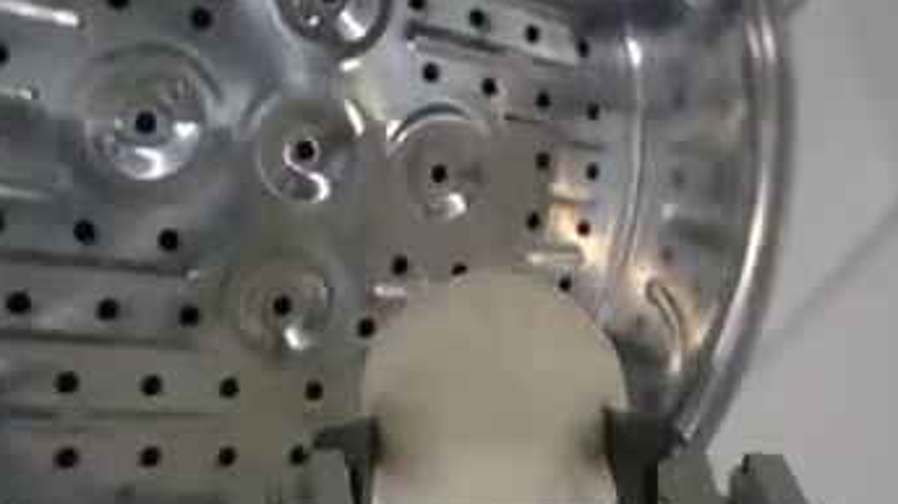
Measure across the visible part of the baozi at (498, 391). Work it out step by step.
Real span ≈ 7.3 cm
Endpoints: (361, 391), (625, 391)
Span in the image = 625 − 361 = 264 px
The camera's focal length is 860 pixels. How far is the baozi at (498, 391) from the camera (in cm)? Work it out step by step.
Depth = focal length × real span / span in the image = 860 × 7.3 / 264 = 23.8 cm
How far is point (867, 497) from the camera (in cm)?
48.9
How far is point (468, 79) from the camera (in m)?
0.307
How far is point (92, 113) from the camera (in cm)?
24.6
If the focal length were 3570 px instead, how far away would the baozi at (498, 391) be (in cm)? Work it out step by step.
Depth = focal length × real span / span in the image = 3570 × 7.3 / 264 = 98.7 cm
